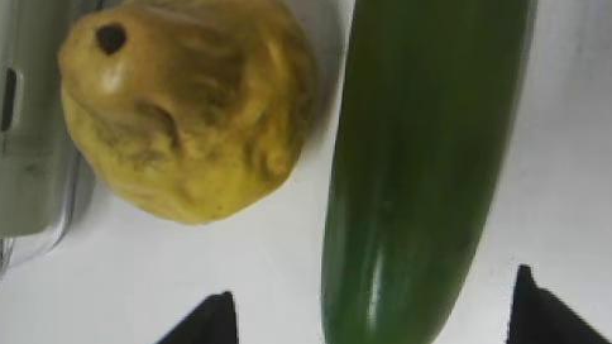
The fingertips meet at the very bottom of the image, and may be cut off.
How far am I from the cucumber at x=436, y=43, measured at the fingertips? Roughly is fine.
~0.07 metres
